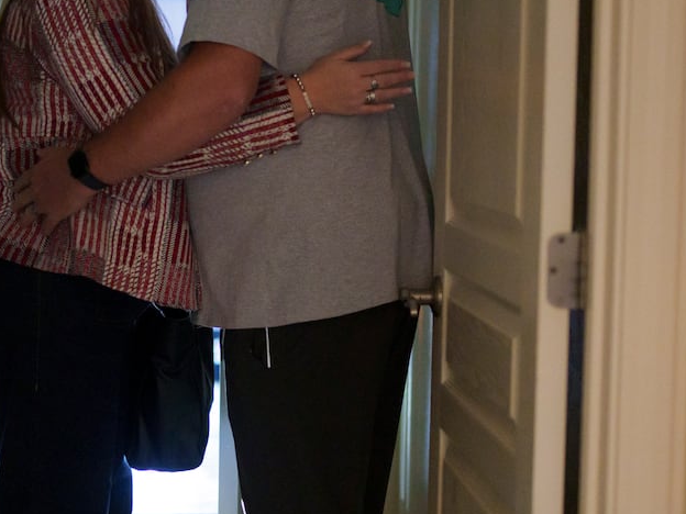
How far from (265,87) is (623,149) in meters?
0.67

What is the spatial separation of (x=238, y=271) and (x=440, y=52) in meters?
0.46

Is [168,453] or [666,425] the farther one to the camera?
[168,453]

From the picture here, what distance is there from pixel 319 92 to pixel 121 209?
361 millimetres

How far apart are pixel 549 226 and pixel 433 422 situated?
0.67 meters

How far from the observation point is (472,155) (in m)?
1.93

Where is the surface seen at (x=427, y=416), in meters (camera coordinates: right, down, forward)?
(0.18, 0.35, 3.03)

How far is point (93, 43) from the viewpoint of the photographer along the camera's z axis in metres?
2.08

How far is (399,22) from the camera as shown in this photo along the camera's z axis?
2181 mm

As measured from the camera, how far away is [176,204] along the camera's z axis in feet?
7.02

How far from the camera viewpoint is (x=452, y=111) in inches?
81.5

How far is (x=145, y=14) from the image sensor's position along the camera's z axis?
217 cm

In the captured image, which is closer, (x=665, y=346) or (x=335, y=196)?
(x=665, y=346)

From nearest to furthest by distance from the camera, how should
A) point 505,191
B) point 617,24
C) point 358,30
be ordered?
point 617,24 < point 505,191 < point 358,30

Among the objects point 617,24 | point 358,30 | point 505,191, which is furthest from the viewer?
point 358,30

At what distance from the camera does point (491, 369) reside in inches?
71.0

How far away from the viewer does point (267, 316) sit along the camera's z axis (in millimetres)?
2019

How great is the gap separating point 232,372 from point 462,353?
0.36 meters

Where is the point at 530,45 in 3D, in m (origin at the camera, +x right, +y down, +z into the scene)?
(0.21, -0.24, 1.63)

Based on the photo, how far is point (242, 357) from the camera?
2074 millimetres

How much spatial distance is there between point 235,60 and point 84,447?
0.69m

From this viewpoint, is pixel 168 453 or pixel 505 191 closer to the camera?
pixel 505 191

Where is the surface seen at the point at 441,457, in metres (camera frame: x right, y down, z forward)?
(0.15, 0.31, 2.11)
